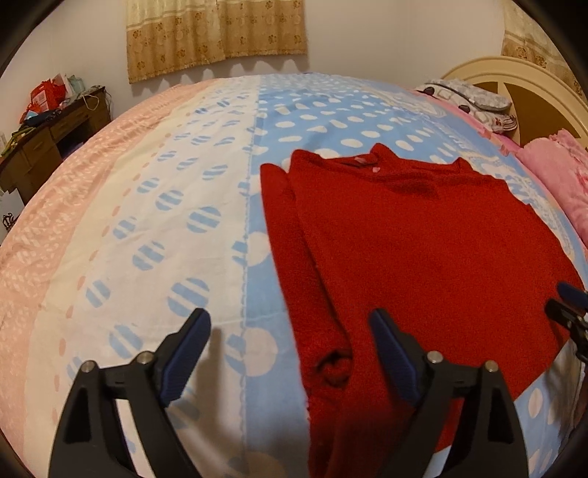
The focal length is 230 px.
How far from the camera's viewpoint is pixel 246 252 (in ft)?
0.514

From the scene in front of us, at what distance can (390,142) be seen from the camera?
283mm

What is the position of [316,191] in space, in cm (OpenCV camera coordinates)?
(2.2, -4.5, 16.6)

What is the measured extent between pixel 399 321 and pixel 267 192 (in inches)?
4.90

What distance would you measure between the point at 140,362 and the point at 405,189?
0.231 meters

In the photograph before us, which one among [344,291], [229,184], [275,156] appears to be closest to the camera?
[344,291]

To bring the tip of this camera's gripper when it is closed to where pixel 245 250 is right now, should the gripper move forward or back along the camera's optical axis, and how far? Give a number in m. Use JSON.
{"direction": "forward", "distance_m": 0.028}

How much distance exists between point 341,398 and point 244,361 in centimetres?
5.5

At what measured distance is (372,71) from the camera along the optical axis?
1.391m

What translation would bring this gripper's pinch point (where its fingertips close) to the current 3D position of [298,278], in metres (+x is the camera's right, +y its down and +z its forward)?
(0.006, -0.020, -0.010)

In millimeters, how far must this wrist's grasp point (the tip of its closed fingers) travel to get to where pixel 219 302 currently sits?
42

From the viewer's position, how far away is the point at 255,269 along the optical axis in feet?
0.486

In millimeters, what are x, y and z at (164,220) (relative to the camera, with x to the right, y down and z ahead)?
(-111, -27, 180)

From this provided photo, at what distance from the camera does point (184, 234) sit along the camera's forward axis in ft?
0.558

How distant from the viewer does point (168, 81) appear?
1.308m

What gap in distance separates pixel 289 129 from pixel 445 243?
0.850ft

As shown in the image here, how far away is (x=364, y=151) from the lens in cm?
26.0

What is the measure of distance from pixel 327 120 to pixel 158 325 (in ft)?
1.231

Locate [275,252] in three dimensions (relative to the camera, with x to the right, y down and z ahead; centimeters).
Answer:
(-0.7, 0.1, 13.2)

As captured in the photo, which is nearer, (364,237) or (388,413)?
(388,413)

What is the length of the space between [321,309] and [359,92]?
0.739 meters

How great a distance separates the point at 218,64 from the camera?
1.303 meters

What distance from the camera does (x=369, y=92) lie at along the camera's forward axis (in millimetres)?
582

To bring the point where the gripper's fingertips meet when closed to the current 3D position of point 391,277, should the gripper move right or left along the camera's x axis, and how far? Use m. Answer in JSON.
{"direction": "right", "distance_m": 0.064}

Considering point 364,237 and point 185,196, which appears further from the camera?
point 185,196

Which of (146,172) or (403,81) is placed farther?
(403,81)

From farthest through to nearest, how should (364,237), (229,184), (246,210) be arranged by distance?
1. (229,184)
2. (246,210)
3. (364,237)
